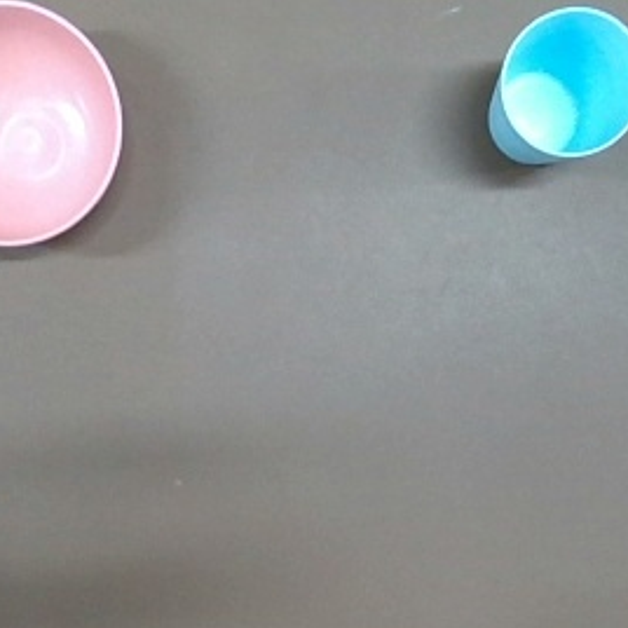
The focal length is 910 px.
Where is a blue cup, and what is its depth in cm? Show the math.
Pixel: (570, 90)
Edges: (568, 8), (568, 158)
Size in pixels = 158 − 8 = 150 px
Physical size ≈ 8.6 cm
Distance = focal length × physical size / size in pixels = 910 × 8.6 / 150 = 52.2 cm
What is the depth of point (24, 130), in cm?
55.1
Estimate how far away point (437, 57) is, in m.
0.548
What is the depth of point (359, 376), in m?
0.574
